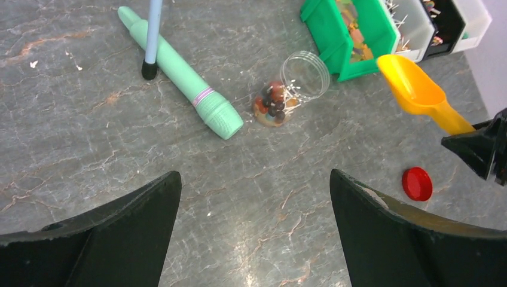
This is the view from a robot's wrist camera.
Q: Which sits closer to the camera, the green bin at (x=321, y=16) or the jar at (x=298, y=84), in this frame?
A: jar
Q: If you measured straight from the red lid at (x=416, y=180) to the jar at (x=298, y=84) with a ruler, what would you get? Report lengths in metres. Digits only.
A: 0.335
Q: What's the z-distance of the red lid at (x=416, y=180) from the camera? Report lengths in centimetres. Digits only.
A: 48.4
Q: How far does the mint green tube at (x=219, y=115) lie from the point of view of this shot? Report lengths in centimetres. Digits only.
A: 34.2
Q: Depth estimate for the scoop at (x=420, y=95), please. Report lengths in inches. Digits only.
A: 15.6
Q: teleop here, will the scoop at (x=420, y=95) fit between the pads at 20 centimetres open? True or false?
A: True
